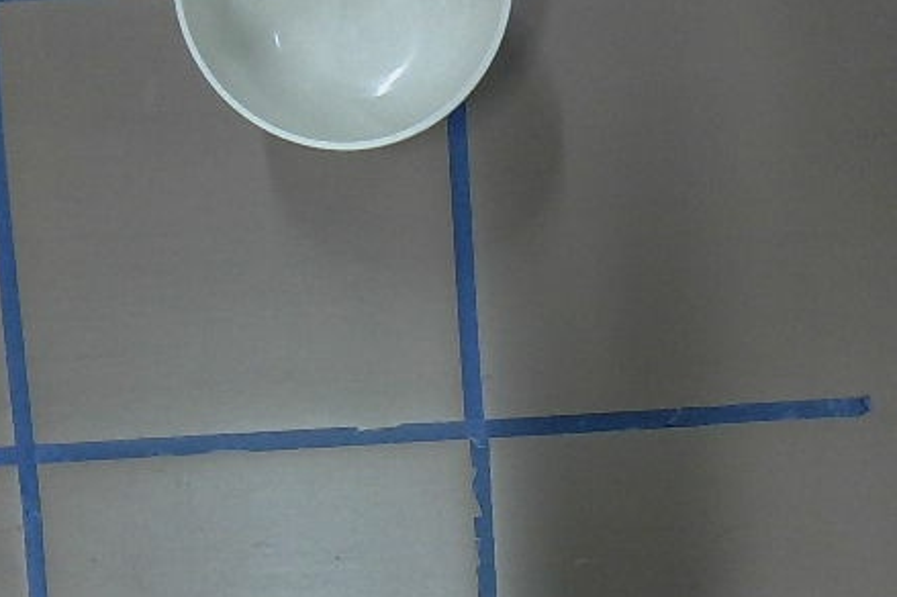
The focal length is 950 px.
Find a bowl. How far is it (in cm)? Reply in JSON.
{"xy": [344, 29], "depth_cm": 47.6}
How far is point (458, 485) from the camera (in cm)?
50.3
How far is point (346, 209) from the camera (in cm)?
49.2
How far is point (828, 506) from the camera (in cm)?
50.2
